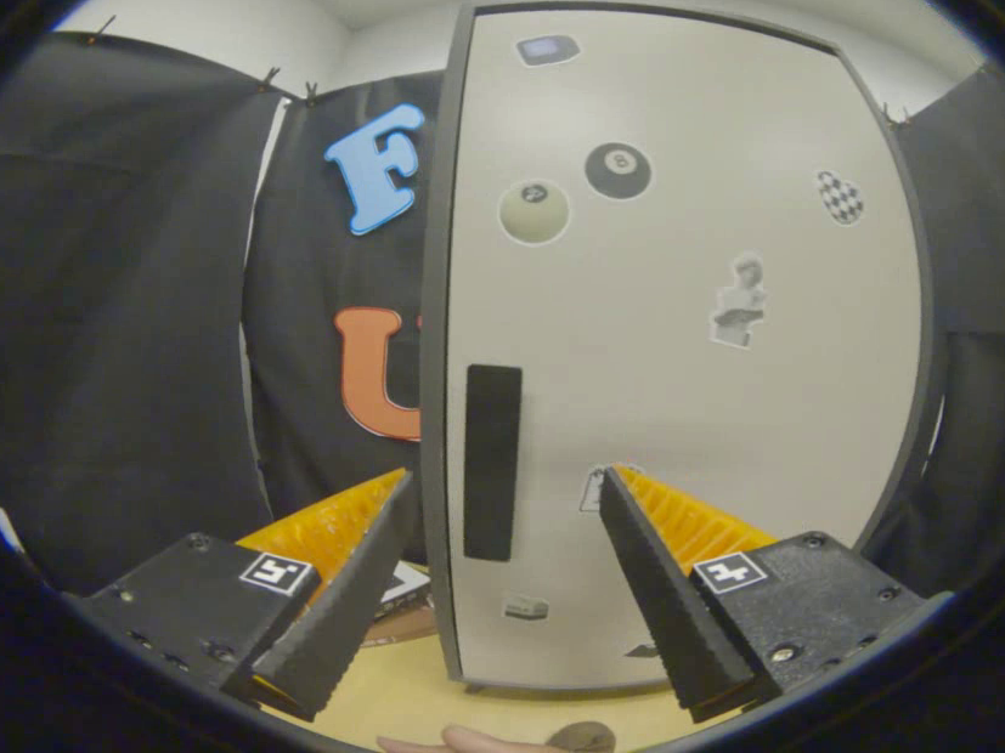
the cream ball at pixel column 534, row 211 breadth: 4.5 centimetres
the square black-and-white marker at pixel column 276, row 573 range from camera: 6.2 centimetres
the blue-grey badge at pixel column 547, row 50 range from camera: 24.5 centimetres
dist the square black-and-white marker at pixel column 276, row 573 to the shoe cabinet at pixel column 686, row 363: 23.1 centimetres
